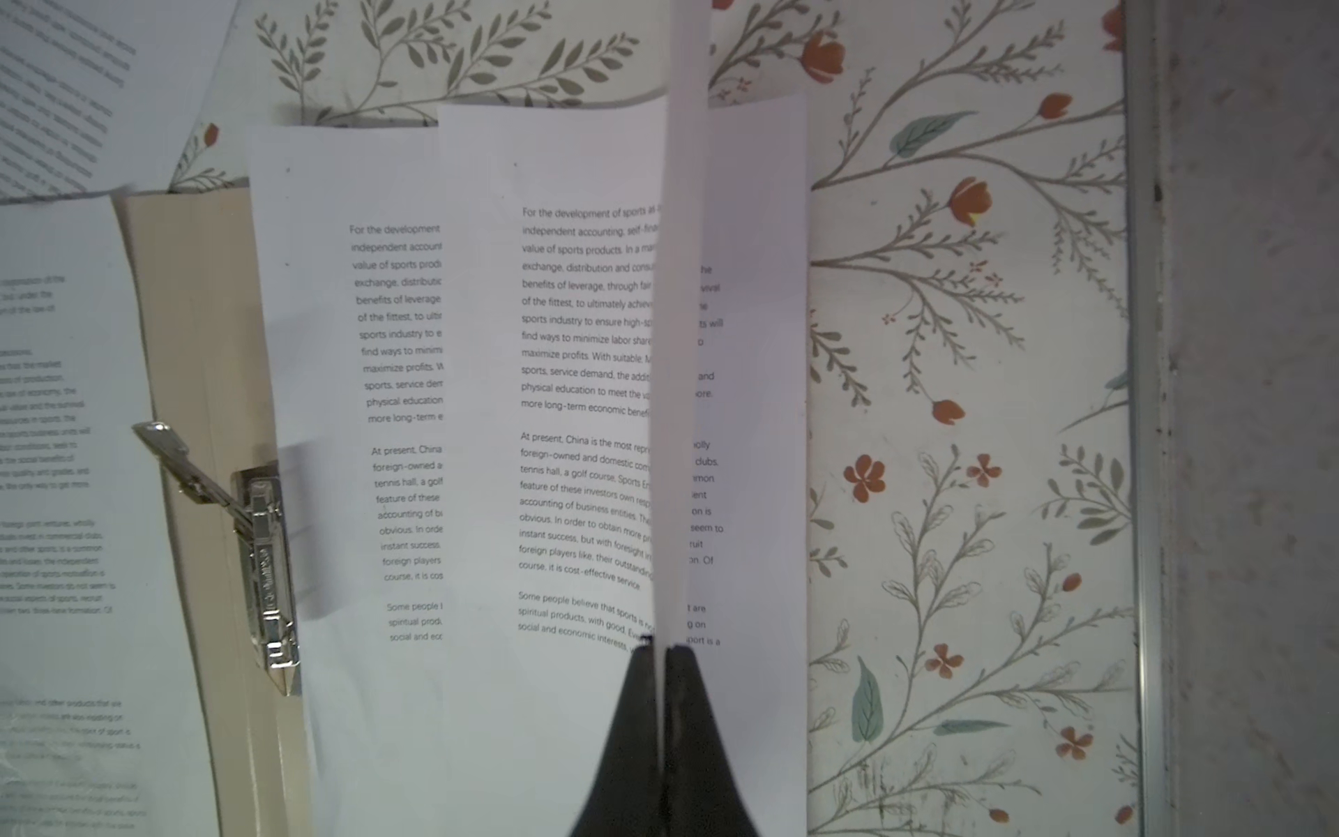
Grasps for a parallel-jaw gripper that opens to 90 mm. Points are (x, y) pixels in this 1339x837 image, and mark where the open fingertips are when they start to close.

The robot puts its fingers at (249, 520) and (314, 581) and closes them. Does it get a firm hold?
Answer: No

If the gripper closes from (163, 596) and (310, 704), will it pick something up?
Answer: No

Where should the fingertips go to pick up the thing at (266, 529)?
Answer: [[232, 594], [347, 520]]

